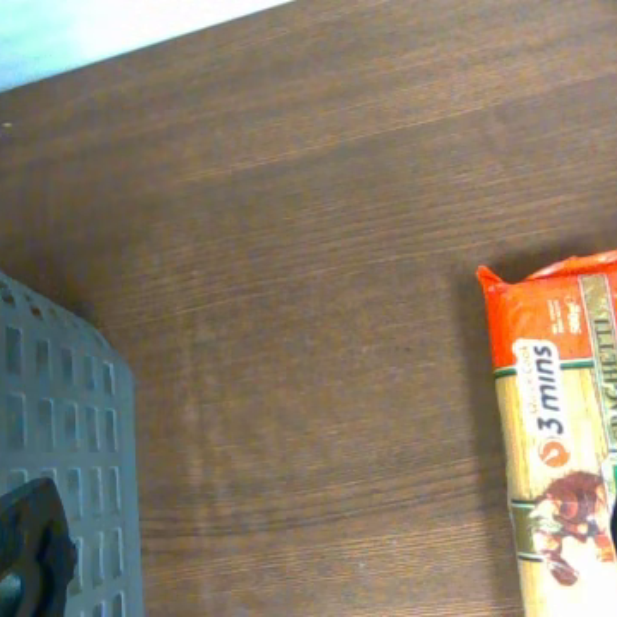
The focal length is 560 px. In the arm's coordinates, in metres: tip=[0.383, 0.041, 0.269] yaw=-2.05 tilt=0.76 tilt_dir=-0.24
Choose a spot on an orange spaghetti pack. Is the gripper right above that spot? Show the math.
Orange spaghetti pack: at (564, 336)
Where the gripper would land: (434, 478)
Offset right in the picture ≈ 0.081 m
Offset up in the picture ≈ 0.080 m
Picture right, in the arm's axes = (cos(yaw), sin(yaw)) = (cos(-2.05), sin(-2.05)) = (-0.461, -0.887)
Picture up, in the arm's axes = (-sin(yaw), cos(yaw)) = (0.887, -0.461)
Move = offset right * picture right + offset up * picture up = 0.081 * (-0.461, -0.887) + 0.080 * (0.887, -0.461) = (0.034, -0.109) m
New position = tip + move = (0.383, 0.041) + (0.034, -0.109) = (0.417, -0.068) m
Distance to move = sqrt(0.034^2 + (-0.109)^2) = 0.114 m
Lined up (within 0.02 m)? 0.114 >= 0.02, so no
